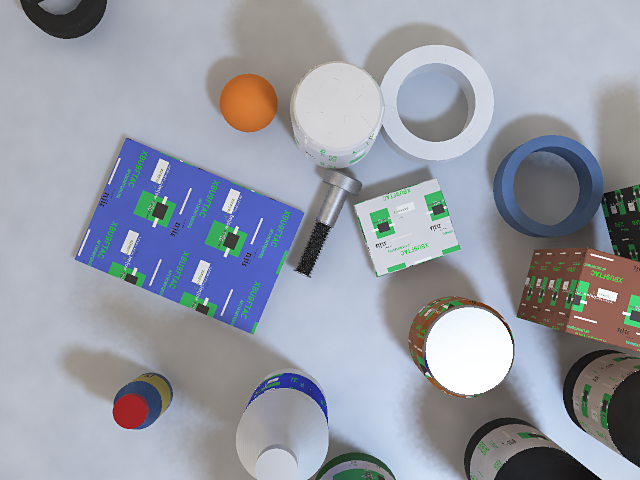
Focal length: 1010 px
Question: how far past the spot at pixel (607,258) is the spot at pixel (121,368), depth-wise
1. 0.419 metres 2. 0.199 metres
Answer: 2.

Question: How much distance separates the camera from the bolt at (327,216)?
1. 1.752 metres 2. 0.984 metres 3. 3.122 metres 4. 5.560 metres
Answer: 2.

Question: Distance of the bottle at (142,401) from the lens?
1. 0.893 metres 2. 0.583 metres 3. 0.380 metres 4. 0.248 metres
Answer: 1.

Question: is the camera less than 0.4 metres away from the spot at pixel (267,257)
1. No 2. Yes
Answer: 1.

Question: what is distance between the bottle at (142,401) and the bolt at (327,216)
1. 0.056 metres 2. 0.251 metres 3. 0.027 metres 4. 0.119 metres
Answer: 2.

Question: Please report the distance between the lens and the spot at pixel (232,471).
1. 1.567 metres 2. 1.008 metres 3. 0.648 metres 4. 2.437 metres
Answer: 2.

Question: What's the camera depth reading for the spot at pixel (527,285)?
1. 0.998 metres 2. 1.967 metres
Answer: 1.

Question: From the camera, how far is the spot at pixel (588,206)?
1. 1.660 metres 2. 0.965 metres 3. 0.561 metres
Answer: 2.

